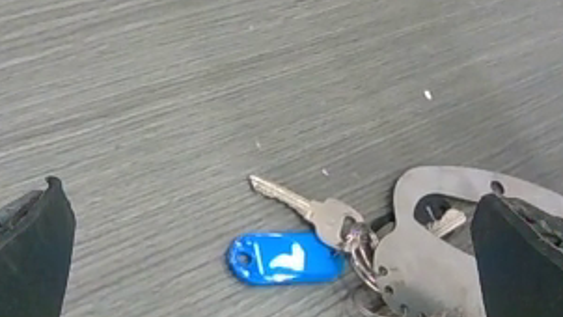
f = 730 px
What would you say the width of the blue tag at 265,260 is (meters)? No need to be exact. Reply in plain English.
A gripper closing on the blue tag at 265,260 needs an opening of about 0.02 meters.
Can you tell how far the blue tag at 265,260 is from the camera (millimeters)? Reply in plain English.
Measured from the camera, the blue tag at 265,260 is 283 millimeters away.
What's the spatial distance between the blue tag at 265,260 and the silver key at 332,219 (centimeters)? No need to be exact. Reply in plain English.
In the real scene, the blue tag at 265,260 and the silver key at 332,219 are separated by 4 centimeters, point to point.
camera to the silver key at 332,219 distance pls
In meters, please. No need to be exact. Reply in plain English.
The z-distance from the camera to the silver key at 332,219 is 0.31 meters.
